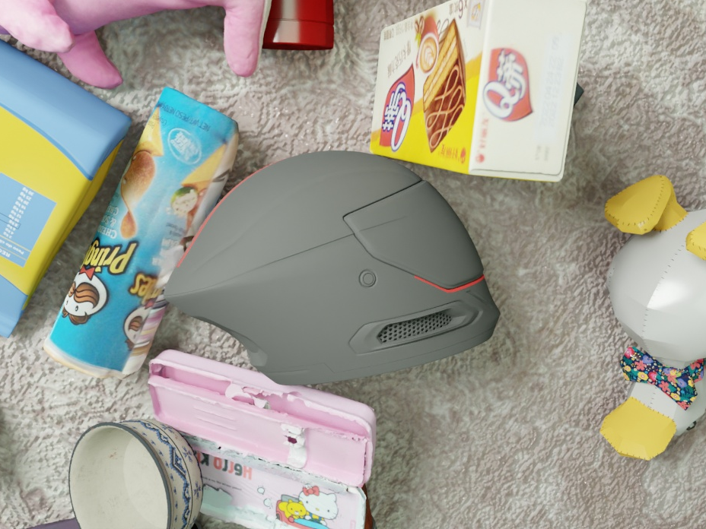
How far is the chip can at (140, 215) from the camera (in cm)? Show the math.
Edge pixels: (208, 106), (84, 374)
Real size across the view ≈ 23.6 cm
Size in pixels = √((208 - 84)² + (374 - 106)²) = 295 px
Focal length ≈ 700 px
Distance from the camera = focal length · real size / size in pixels = 700 · 23.6 / 295 = 56.0 cm
